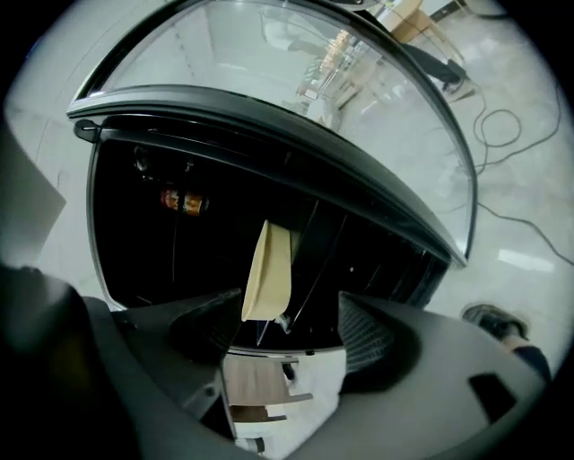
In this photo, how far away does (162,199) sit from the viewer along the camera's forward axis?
0.819 ft

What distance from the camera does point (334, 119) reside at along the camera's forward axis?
1.722 m

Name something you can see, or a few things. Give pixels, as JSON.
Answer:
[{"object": "container", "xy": [268, 269]}]
